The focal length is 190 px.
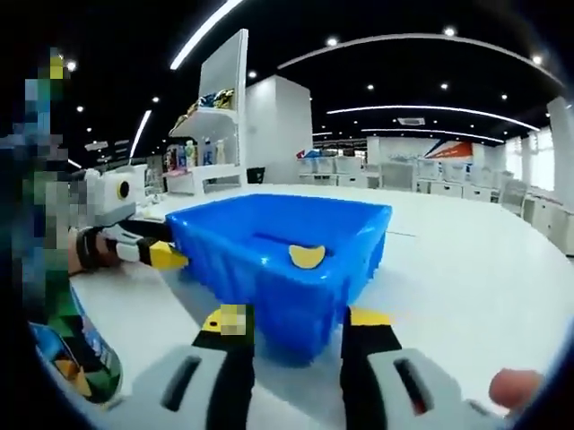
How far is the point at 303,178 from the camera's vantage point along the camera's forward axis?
2.858m

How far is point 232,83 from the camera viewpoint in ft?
3.498

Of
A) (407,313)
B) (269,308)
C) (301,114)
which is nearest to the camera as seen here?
(269,308)

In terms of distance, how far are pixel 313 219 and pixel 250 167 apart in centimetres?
307.6

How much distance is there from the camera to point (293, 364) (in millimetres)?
97

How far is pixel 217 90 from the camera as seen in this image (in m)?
1.197

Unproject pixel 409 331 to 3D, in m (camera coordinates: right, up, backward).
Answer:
(0.089, -0.092, -0.109)

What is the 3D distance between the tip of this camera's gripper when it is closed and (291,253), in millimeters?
104

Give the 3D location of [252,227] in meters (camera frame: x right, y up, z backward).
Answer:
(-0.077, -0.021, -0.319)

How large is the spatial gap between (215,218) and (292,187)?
2.623 ft

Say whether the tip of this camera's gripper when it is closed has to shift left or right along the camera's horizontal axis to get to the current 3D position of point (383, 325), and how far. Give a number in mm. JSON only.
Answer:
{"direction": "right", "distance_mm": 30}

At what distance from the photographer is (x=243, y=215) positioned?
0.990ft

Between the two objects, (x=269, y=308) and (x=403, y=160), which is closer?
(x=269, y=308)

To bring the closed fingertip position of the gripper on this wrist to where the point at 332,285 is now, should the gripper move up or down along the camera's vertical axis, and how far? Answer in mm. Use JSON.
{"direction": "up", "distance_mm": 25}

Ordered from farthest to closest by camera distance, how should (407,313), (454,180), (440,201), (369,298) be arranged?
(454,180) > (440,201) > (369,298) > (407,313)

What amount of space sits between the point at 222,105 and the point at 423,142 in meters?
7.163

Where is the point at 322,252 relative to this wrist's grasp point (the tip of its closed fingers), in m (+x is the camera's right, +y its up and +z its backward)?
(0.020, 0.009, -0.104)

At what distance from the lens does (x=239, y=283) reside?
0.370 feet

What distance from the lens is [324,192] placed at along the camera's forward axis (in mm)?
838

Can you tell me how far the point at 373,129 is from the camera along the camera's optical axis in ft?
17.409

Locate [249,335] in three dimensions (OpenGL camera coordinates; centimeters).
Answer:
(-2.1, -5.4, -7.1)

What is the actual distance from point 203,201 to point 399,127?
6.515 metres

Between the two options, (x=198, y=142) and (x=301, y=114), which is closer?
(x=198, y=142)

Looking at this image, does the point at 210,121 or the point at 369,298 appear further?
the point at 210,121

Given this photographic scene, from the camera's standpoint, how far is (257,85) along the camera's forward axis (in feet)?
9.095

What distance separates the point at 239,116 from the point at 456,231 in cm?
130.0

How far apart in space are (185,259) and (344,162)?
252.3 centimetres
